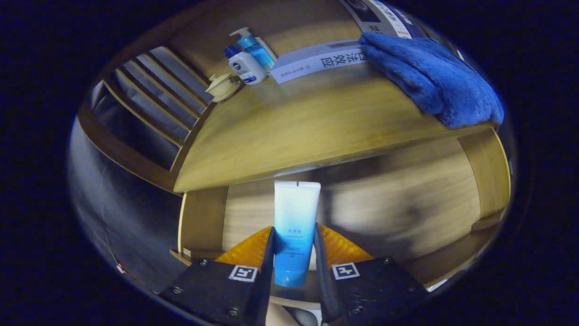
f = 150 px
Input: Find the depth of the wooden countertop at (301,132). I need it in centimeters.
Output: 14.1 centimeters.
Input: Figure out the depth difference between the small cream lidded dish at (223,85) and the closer white book at (319,60)
I need it in centimeters.
Output: It's 10.4 centimeters farther away.
Input: Say the depth of the white-to-blue squeeze tube at (296,229). I need it in centimeters.
Output: Roughly 11.8 centimeters.
Input: What distance separates the surface at (300,195) from the camera in centimeters?
Output: About 11.9 centimeters from the camera.
Input: What's the depth to the open wooden drawer at (389,206) in centimeters?
Output: Looks like 16.7 centimeters.
Input: What is the depth value of the white bottle at (247,67) in centimeters?
Output: Roughly 25.1 centimeters from the viewpoint.
Input: Please tell me the depth of the surface at (386,122) as seen from the camera. I need it in centimeters.
Output: It's about 10.5 centimeters away.
Input: What's the straight distance from the small cream lidded dish at (223,85) over to the white-to-blue squeeze tube at (296,229) in centimeters?
Output: About 36.5 centimeters.
